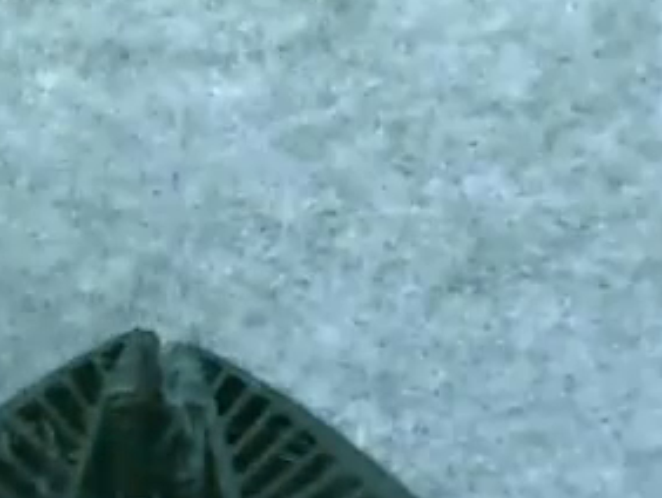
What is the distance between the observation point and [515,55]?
0.464ft

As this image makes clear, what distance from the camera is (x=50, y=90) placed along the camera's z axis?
142mm

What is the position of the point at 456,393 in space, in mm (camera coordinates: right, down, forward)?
(16, 18, 137)

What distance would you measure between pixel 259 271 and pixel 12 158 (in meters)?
0.038

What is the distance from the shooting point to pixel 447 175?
140 mm

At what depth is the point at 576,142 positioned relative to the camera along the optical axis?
140 millimetres

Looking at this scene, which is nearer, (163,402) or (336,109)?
(163,402)

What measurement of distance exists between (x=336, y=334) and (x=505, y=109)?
0.037 metres

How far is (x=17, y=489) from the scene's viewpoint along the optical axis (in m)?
0.100

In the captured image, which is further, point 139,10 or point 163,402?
point 139,10

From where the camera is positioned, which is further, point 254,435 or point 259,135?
point 259,135

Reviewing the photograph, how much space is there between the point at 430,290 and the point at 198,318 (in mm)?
30

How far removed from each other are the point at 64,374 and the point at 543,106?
70 mm

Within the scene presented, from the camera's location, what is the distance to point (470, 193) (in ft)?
0.458

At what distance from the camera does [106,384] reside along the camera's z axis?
0.117m

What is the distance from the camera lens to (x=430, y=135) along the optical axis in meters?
0.141

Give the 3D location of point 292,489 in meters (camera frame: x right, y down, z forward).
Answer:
(-0.004, 0.023, 0.103)

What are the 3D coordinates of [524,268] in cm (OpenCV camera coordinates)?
(2.4, 0.2, 13.8)

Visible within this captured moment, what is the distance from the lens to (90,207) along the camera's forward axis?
0.141m

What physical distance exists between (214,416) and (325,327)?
2.9 cm
